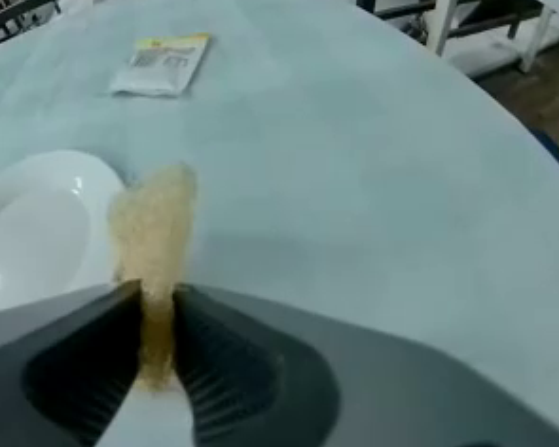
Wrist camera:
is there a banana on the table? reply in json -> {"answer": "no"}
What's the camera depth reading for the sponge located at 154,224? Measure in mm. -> 106
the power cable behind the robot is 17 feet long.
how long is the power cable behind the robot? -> 17 feet
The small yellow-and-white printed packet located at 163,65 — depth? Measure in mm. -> 238
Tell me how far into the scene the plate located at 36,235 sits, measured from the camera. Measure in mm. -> 151
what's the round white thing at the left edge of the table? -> it's a white plate.
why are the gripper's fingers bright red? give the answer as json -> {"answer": "the gripper's fingers aren't bright red, they're black"}
